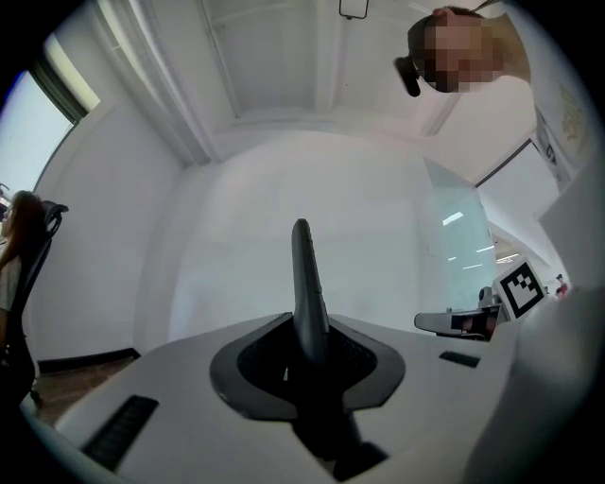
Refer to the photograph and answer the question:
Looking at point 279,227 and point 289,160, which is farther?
point 289,160

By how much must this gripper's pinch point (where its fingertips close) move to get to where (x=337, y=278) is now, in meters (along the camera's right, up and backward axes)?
(0.191, -0.156, -0.690)

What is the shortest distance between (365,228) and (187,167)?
1.74 metres

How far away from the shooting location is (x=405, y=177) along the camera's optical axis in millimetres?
998

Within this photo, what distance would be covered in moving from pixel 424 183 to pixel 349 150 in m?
0.74

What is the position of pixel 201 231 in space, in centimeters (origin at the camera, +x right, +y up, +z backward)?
(-73.6, 8.3, -91.6)

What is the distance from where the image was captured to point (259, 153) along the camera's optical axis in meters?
1.11

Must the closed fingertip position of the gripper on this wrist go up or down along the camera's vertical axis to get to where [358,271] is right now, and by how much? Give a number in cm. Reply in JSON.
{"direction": "down", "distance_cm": 12.1}

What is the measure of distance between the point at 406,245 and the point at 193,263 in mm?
1471

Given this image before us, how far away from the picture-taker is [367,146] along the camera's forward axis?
3.644 feet

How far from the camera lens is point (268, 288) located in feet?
2.61

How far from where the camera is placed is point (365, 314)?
2.404 feet

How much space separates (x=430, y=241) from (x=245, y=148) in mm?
1736

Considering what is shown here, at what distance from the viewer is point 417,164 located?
104.0 centimetres

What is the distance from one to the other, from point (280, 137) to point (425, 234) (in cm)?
149.2

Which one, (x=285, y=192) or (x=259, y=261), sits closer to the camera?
(x=259, y=261)

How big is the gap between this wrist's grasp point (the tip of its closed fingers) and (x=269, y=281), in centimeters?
74.6

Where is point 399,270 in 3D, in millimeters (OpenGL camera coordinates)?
(612, -180, -793)

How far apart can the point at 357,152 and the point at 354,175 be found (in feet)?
0.95

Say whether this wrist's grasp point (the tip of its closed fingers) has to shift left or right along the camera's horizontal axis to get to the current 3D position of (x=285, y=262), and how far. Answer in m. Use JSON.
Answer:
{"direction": "left", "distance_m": 0.106}

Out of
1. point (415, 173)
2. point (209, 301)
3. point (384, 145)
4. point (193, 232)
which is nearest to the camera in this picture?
point (209, 301)

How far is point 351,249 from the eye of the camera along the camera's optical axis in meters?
0.84

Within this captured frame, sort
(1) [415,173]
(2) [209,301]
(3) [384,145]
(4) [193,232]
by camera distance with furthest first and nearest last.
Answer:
(3) [384,145] > (1) [415,173] > (4) [193,232] > (2) [209,301]

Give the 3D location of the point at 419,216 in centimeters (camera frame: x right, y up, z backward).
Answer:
(87.9, 19.3, -89.3)

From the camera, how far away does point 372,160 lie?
105.4 cm

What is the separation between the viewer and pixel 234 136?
1.22 meters

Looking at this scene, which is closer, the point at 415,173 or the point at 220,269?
the point at 220,269
